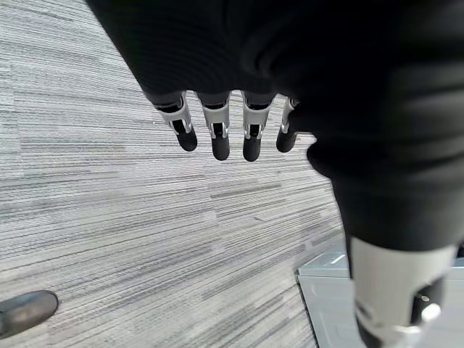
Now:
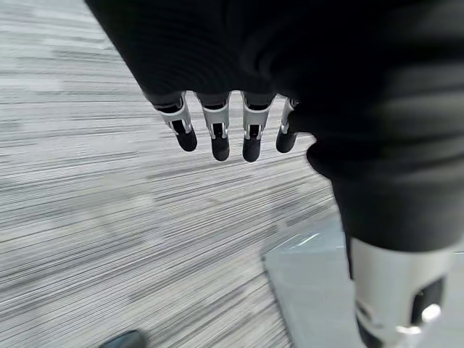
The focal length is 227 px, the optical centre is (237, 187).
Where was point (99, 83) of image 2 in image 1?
hidden
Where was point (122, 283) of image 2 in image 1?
[197, 284]
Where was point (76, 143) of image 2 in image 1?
[166, 166]
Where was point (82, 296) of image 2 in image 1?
[170, 292]
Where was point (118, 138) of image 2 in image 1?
[194, 163]
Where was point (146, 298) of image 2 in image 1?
[213, 297]
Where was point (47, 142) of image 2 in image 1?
[147, 164]
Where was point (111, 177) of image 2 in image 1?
[189, 195]
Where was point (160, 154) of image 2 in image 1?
[222, 177]
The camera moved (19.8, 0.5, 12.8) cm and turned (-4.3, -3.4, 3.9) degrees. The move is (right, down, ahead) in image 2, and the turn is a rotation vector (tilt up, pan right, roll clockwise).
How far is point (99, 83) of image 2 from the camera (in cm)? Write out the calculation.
Match in image 1: hidden, so can't triangulate
Estimated depth ≈ 57.2 cm
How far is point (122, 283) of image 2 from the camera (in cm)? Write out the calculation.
Match in image 1: (197, 284)
Lens distortion: small
Corrected for the turn = (197, 284) rotated by (4.3, 3.4, -3.9) degrees = (218, 266)
Disparity in x = 218 - 122 = 96 px
Pixels from centre = 218 - 237 = -19 px
Depth = (focal length × move right - pixels from centre × move ahead) / disparity = (227 × 19.8 - (-19) × 12.8) / 96 = (4494.6 - (-243.2)) / 96 = 4737.8 / 96 = 49.4 cm
